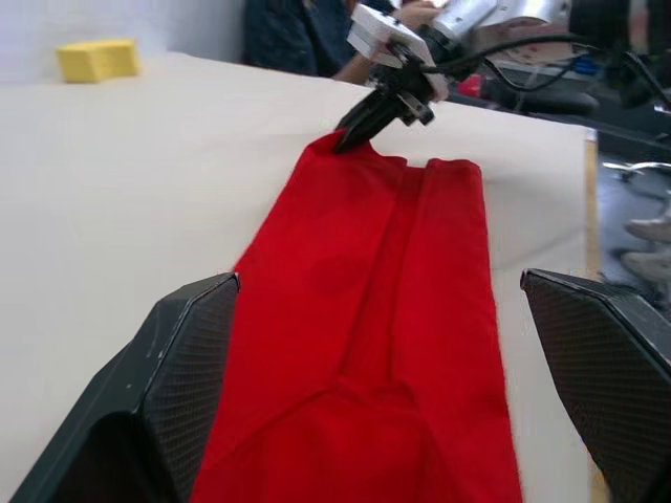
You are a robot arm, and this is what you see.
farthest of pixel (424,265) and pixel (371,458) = pixel (424,265)
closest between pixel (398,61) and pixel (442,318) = pixel (442,318)
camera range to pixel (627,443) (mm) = 65
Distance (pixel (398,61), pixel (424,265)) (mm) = 192
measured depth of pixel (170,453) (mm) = 61
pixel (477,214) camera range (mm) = 346
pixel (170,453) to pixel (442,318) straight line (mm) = 205
